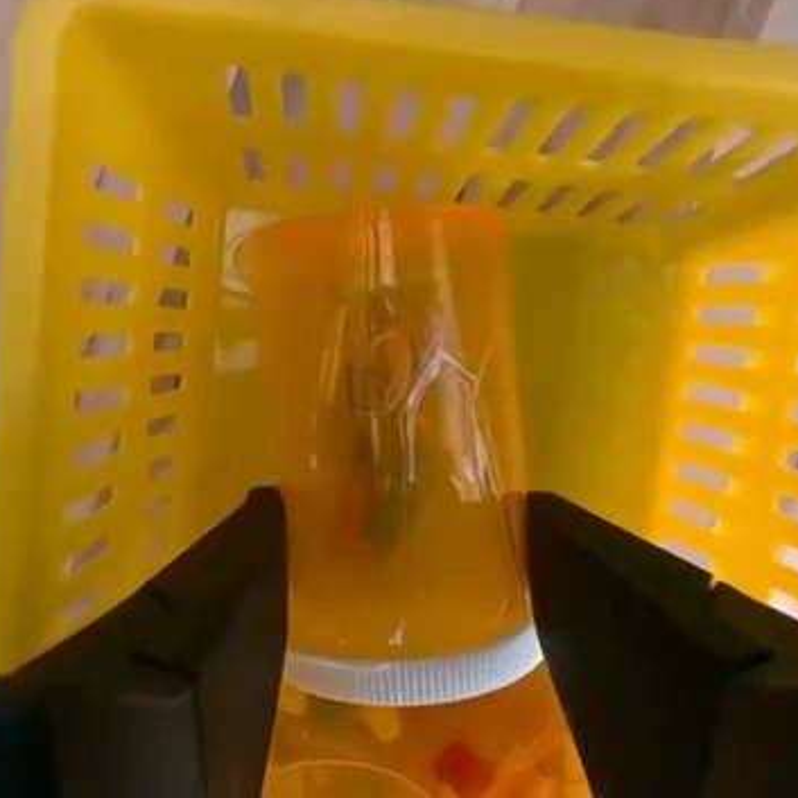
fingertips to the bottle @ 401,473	1.1 cm
